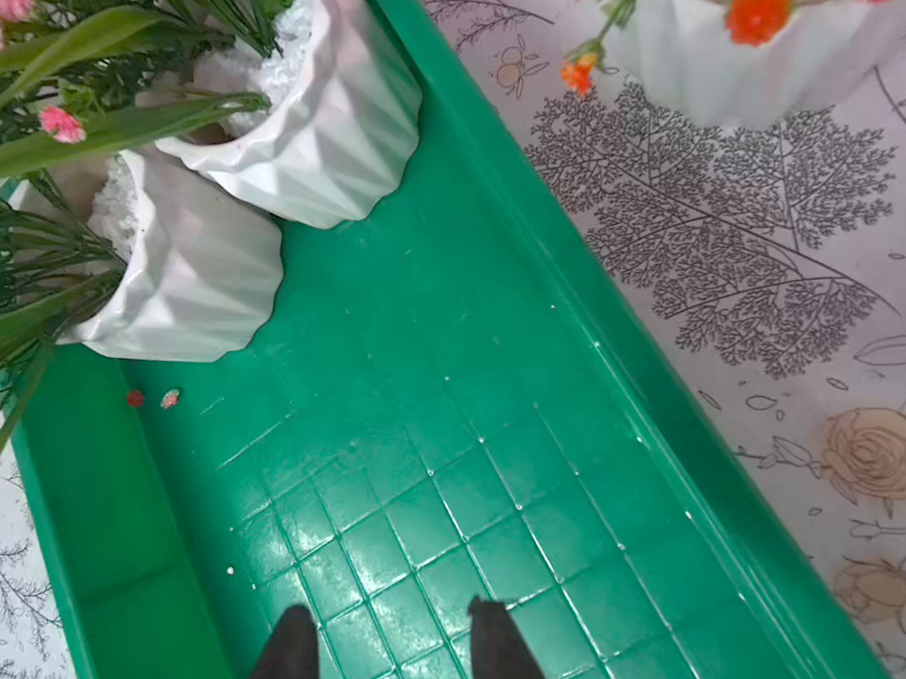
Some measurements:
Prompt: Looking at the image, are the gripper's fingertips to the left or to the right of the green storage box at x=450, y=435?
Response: left

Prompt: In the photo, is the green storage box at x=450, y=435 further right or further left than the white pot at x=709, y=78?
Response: left

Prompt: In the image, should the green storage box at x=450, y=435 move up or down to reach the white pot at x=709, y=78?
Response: up

